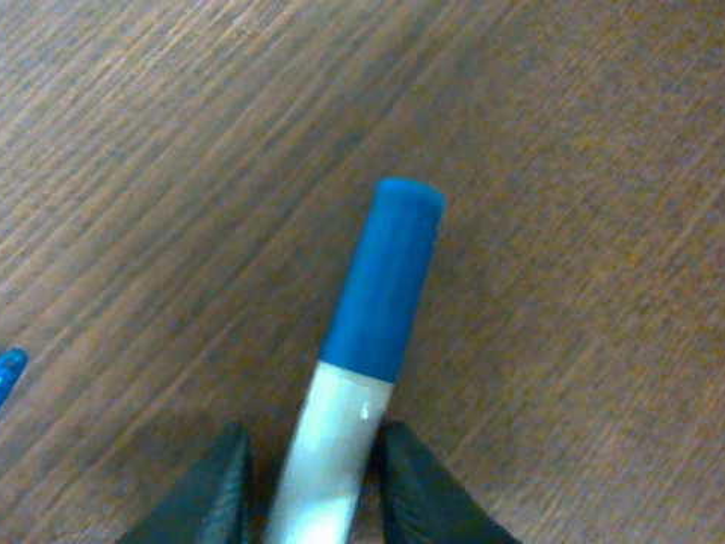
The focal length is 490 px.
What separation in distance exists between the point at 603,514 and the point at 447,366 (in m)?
0.042

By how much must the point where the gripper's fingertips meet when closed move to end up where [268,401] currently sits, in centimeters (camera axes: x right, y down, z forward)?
(-1.1, -0.7, 0.6)

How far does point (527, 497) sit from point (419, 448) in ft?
0.116

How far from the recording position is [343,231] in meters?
0.107

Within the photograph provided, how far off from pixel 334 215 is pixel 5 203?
7.5 centimetres

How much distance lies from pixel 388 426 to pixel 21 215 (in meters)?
0.092

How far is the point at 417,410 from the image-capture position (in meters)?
0.102

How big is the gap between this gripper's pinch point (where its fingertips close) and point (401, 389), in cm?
2.1

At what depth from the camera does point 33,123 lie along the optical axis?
10.7 centimetres

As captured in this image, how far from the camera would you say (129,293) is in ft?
0.336

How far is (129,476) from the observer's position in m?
0.096

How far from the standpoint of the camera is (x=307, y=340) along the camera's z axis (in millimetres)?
103

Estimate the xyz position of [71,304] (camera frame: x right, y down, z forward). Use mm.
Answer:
(-63, 7, 101)

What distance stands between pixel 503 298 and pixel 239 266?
0.187 ft

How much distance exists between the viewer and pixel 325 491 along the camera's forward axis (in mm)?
86

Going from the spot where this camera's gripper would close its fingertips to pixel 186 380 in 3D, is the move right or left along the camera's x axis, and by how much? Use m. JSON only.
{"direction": "left", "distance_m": 0.028}

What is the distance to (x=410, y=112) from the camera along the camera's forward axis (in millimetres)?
113

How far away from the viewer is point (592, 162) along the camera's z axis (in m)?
0.113

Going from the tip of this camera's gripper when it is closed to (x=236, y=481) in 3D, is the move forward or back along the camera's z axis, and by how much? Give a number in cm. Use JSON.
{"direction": "back", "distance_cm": 1.8}

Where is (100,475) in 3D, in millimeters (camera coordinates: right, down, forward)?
(-54, 42, 96)

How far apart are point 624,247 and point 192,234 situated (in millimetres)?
94

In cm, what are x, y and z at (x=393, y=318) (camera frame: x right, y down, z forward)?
(0.5, 0.8, 9.1)
